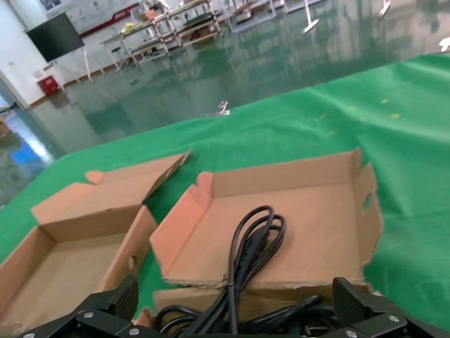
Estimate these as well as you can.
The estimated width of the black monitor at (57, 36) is 0.964 metres.
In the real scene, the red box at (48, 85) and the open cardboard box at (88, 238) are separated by 7.395 metres, point to point.
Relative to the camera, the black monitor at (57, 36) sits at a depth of 5.952 metres.
